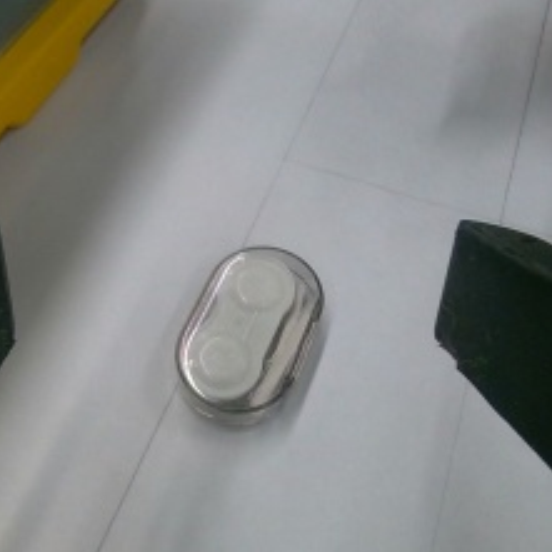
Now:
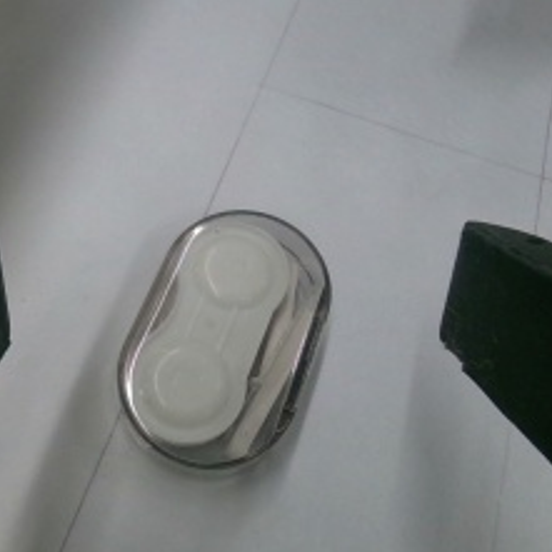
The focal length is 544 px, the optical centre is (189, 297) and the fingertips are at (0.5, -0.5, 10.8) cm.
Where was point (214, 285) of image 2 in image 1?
[243, 296]
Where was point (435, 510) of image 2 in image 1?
[403, 459]
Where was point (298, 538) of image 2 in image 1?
[300, 472]
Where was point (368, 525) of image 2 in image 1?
[352, 466]
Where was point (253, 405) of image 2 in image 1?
[267, 376]
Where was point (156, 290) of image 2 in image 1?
[201, 299]
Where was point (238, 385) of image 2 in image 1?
[256, 362]
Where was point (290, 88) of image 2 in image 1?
[306, 161]
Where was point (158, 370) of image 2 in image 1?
[203, 351]
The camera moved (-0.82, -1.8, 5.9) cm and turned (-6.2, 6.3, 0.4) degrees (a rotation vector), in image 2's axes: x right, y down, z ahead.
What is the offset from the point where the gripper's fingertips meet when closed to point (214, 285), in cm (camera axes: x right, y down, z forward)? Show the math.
Same point in image 1: (243, 296)
Lens distortion: small
Without the rotation = (243, 296) rotated by (6.2, -6.3, -0.4) degrees = (183, 237)
Parallax in y = 237 - 285 = -48 px
Pixels from centre = 237 - 297 = -60 px
Depth = (focal length · move down - pixels from centre · move ahead) / parallax = (544 · (-1.8) - (-60) · 5.9) / (-48) = (-979.2 - (-354)) / (-48) = -625.2 / (-48) = 13.0 cm
Right of the camera = (x - centre x) · depth / focal length = (214 - 189) · 13.0 / 544 = 0.6 cm
Down from the camera = (y - centre y) · depth / focal length = (285 - 297) · 13.0 / 544 = -0.3 cm
From the fingertips = (right, down, depth) - fingertips = (0.6, -0.3, 13.0) - (0.5, -0.5, 10.8) = (0.1, 0.2, 2.2) cm
Would closing now pinch that exact spot? no
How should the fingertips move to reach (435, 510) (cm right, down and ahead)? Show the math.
Same point in image 1: (403, 459)
Lens distortion: small
Without the rotation = (403, 459) rotated by (6.2, -6.3, -0.4) degrees = (333, 391)
Parallax in y = 391 - 510 = -119 px
Pixels from centre = 391 - 297 = 94 px
Depth = (focal length · move down - pixels from centre · move ahead) / parallax = (544 · (-1.8) - 94 · 5.9) / (-119) = (-979.2 - 554.6) / (-119) = -1533.8 / (-119) = 12.9 cm
Right of the camera = (x - centre x) · depth / focal length = (435 - 189) · 12.9 / 544 = 5.8 cm
Down from the camera = (y - centre y) · depth / focal length = (510 - 297) · 12.9 / 544 = 5.1 cm
From the fingertips = (right, down, depth) - fingertips = (5.8, 5.1, 12.9) - (0.5, -0.5, 10.8) = (5.3, 5.6, 2.1) cm
Would closing now pinch that exact spot? no
